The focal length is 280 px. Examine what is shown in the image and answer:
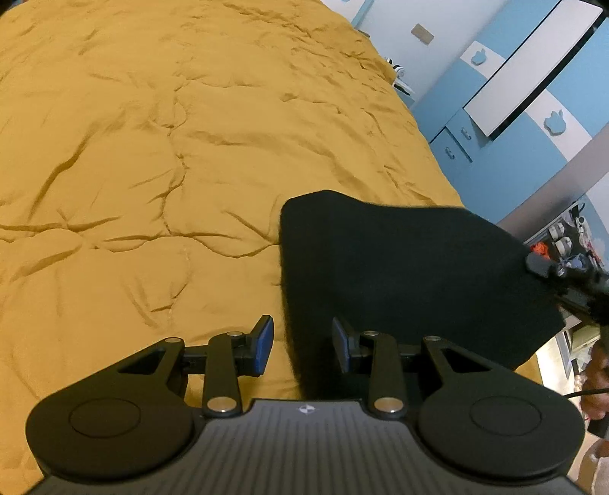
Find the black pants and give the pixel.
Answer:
[400, 274]

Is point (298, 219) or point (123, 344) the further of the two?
point (298, 219)

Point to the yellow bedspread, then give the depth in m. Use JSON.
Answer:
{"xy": [152, 152], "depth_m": 0.252}

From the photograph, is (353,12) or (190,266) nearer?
(190,266)

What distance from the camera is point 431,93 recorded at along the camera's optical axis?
1752 mm

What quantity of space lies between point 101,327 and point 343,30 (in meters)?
1.360

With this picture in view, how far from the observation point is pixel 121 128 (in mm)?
246

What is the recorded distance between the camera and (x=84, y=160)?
206mm

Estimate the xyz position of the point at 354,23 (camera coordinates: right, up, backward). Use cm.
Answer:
(30.8, 140.9, -130.3)

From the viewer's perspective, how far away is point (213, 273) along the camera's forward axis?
0.216 metres

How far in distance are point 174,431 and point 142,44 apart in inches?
24.34

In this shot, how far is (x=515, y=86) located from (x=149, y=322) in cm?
190.3

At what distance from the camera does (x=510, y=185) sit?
1180 mm

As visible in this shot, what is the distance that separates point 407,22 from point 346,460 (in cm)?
213.6

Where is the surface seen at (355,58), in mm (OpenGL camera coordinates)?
(220, 834, -995)

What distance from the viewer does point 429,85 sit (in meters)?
1.756

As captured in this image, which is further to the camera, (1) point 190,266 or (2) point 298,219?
(2) point 298,219

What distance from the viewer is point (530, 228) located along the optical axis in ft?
4.272

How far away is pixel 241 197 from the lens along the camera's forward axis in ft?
0.897
